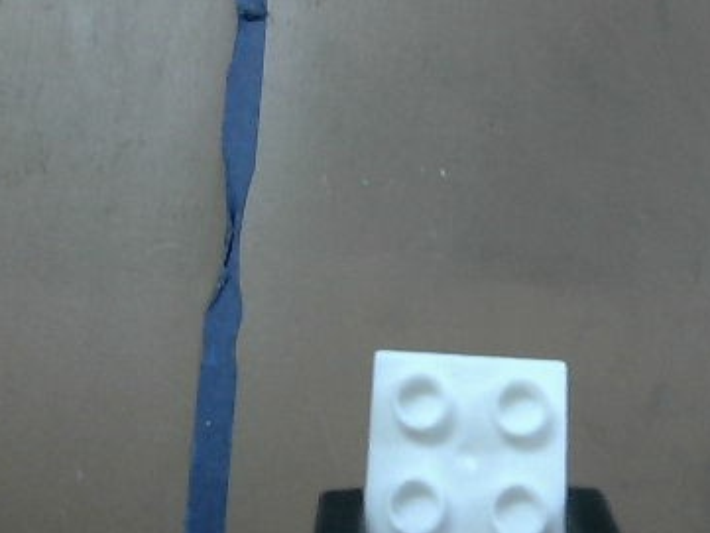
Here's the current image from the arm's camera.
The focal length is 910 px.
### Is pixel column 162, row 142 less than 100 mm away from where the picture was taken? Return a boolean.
False

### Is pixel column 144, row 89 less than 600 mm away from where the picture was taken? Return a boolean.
True

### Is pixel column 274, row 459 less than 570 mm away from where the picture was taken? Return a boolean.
True

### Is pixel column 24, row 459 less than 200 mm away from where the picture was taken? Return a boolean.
False

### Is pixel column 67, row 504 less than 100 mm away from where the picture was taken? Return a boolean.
False

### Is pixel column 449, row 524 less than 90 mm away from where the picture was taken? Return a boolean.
False

